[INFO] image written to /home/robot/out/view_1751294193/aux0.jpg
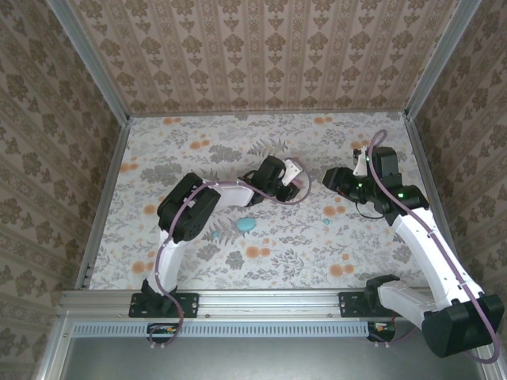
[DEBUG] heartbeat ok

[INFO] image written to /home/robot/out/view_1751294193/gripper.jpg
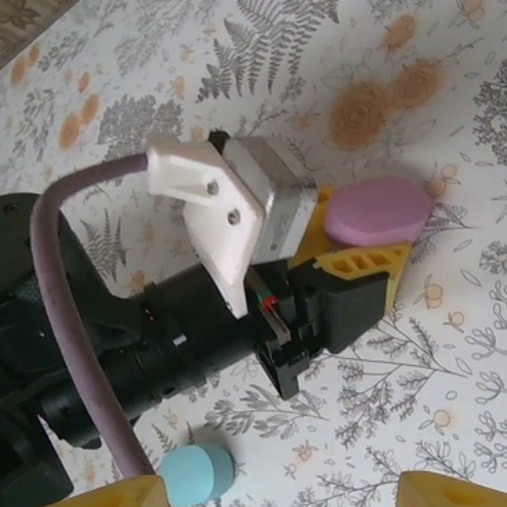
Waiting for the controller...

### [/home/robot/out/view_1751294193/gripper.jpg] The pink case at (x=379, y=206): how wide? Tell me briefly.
The width across the pink case at (x=379, y=206) works out to 5.7 cm.

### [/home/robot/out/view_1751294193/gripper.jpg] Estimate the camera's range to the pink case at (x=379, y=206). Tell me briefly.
The pink case at (x=379, y=206) is at a depth of 29.4 cm.

